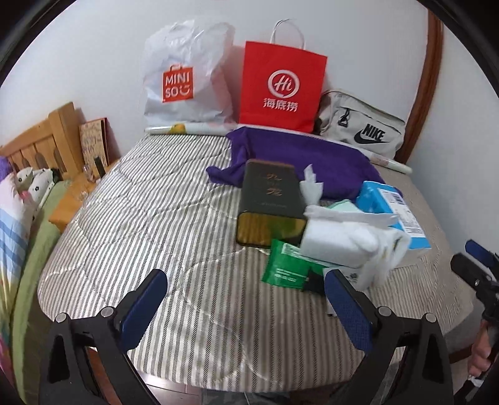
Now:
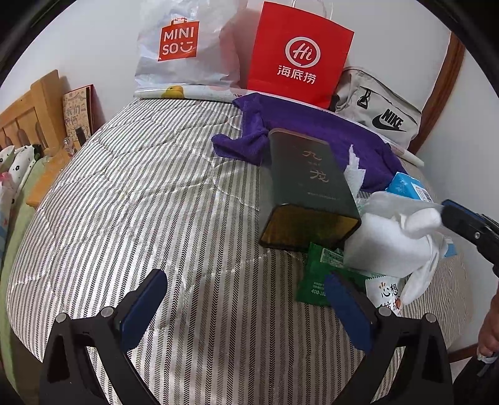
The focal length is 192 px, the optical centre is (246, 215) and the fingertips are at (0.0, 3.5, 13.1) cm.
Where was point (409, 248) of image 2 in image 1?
[351, 243]
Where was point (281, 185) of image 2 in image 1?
[245, 200]
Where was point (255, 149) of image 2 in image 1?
[237, 175]
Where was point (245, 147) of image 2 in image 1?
[230, 175]
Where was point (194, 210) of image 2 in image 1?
[193, 221]
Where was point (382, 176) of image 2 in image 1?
[354, 186]
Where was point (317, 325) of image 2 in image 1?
[280, 301]
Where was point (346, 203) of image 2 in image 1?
[294, 209]
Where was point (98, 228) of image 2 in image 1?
[124, 234]
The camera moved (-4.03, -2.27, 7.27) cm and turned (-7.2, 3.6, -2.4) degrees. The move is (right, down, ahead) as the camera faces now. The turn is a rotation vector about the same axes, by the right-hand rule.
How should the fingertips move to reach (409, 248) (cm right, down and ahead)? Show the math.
Same point in image 1: (351, 243)
Lens distortion: too large to triangulate
Estimated depth ≈ 11.0 cm
Right of the camera ≈ 13.0 cm
Down from the camera ≈ 2.6 cm
From the fingertips = (right, down, depth) - fingertips = (13.0, 2.6, 11.0) - (0.0, 3.5, 13.1) = (13.0, -0.9, -2.1) cm
If I closed now, would that point be between the fingertips? no
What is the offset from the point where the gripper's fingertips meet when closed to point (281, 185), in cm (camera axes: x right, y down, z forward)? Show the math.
Same point in image 1: (245, 200)
Lens distortion: small
Corrected for the turn = (245, 200) rotated by (7.2, -3.6, 2.4) degrees = (234, 175)
Shift in x = 234 - 281 = -47 px
Pixels from centre = 234 - 246 = -12 px
Depth = (focal length * move right - pixels from centre * move ahead) / shift = (192 * (-4.03) - (-12) * 7.27) / (-47) = (-773.76 - (-87.24)) / (-47) = -686.52 / (-47) = 14.6 cm
Right of the camera = (x - centre x) * depth / focal length = (281 - 246) * 14.6 / 192 = 2.7 cm
Down from the camera = (y - centre y) * depth / focal length = (185 - 215) * 14.6 / 192 = -2.3 cm
From the fingertips = (right, down, depth) - fingertips = (2.7, -2.3, 14.6) - (0.0, 3.5, 13.1) = (2.7, -5.8, 1.5) cm
If I closed now, would that point be between the fingertips? no
